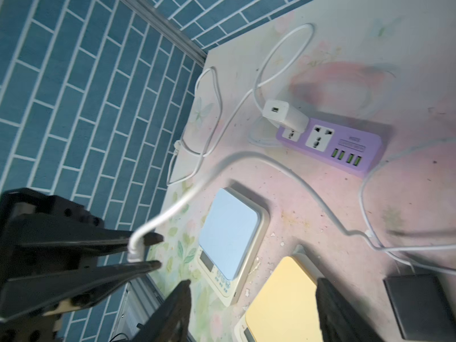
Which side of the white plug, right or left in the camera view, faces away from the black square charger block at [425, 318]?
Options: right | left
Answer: left
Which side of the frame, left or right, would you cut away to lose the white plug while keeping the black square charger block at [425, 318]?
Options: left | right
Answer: left
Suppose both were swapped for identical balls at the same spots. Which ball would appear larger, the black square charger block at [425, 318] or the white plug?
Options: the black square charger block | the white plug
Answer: the black square charger block
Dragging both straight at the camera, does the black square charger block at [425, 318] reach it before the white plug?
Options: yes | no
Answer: yes
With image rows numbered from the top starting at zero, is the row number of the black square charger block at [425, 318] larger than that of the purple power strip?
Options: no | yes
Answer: yes
